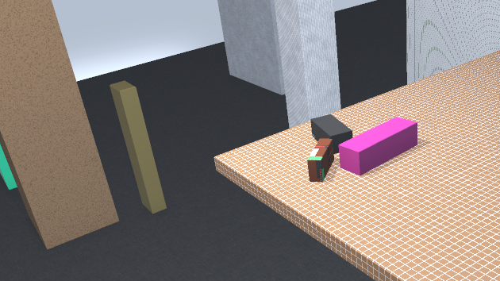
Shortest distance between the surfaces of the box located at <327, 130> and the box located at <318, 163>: 0.7 inches
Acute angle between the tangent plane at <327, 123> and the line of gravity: 90 deg
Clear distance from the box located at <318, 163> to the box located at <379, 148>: 0.6 inches
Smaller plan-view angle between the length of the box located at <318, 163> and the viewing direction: 25 deg
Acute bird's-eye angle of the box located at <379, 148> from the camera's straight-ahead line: 57 deg
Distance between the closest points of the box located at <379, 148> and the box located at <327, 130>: 1.2 inches
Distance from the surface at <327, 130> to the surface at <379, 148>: 4.3 inches
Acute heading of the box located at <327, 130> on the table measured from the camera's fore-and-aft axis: 13 deg
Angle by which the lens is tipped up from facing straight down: 67 deg
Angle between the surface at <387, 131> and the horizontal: 1 deg
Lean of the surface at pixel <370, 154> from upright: 0 deg
